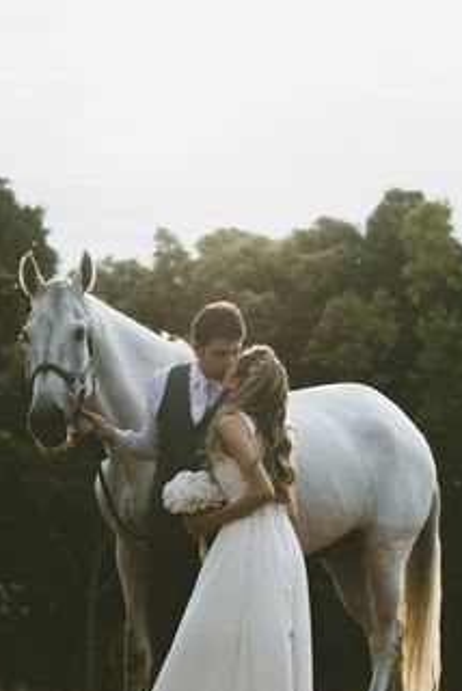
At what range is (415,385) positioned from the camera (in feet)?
133

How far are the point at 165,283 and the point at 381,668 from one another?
95.5 feet

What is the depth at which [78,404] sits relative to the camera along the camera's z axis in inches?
366

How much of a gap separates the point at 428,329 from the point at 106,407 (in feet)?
99.4

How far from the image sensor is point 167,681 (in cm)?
850

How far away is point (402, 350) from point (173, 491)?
34030 millimetres

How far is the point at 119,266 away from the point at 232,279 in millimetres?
2680

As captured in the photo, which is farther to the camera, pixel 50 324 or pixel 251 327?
pixel 251 327

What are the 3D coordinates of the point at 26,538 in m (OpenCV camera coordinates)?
(-3.98, 3.76, 32.80)

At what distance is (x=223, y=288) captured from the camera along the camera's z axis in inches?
1564

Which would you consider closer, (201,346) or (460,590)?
(201,346)

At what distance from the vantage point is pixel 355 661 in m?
36.0

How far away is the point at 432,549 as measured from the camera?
1187 centimetres

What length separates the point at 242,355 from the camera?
8.97 m

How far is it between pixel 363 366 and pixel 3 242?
8.79 metres

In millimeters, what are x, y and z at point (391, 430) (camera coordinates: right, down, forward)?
(1095, 581, 11501)

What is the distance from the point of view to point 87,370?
941 cm

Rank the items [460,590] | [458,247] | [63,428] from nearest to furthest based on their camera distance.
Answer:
[63,428]
[460,590]
[458,247]

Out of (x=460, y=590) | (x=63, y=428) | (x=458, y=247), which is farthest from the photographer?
(x=458, y=247)

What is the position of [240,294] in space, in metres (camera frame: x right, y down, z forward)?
(0.23, -1.18, 39.52)

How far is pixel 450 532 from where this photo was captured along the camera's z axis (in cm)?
3579

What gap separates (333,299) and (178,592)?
30184 mm

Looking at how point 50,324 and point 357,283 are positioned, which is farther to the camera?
point 357,283
